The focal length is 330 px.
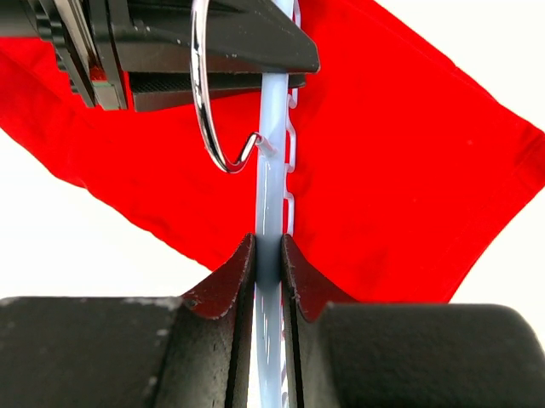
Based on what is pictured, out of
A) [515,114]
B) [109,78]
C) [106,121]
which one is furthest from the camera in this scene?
[106,121]

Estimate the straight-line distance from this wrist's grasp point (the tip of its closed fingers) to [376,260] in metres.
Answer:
0.111

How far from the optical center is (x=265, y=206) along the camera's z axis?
13.6 cm

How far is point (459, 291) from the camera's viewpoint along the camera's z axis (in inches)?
9.02

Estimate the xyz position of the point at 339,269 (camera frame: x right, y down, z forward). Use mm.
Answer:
(46, 46, 234)

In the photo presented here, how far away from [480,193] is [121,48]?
22.2cm

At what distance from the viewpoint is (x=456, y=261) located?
222 mm

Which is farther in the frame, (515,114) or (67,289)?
(67,289)

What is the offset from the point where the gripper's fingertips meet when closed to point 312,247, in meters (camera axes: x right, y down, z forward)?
(0.031, 0.014, 0.089)

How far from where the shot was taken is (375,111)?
0.236 m

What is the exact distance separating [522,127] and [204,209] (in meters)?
0.224

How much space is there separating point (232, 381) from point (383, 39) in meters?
0.246

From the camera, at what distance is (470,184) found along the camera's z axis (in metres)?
0.221

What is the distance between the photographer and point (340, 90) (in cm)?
24.2

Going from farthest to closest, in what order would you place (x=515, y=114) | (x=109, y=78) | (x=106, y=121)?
(x=106, y=121) > (x=515, y=114) > (x=109, y=78)

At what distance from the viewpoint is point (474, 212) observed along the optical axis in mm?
219

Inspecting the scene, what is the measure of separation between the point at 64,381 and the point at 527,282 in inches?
11.00

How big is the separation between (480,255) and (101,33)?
243mm

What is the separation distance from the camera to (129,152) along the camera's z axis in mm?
264

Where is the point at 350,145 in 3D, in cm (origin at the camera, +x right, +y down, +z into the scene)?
(5.5, -4.1, 23.8)

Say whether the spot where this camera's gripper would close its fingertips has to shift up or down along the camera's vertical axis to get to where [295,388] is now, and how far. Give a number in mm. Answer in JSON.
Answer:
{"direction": "down", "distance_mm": 22}

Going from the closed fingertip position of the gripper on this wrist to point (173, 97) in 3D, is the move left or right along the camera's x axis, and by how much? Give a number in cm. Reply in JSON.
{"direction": "left", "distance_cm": 4.2}

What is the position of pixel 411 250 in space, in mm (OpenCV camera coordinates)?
(94, 32, 226)

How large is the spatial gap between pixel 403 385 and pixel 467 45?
279mm

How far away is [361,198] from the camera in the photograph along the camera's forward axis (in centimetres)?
23.5

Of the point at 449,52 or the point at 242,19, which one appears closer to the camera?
the point at 242,19

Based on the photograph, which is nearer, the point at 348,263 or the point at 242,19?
the point at 242,19
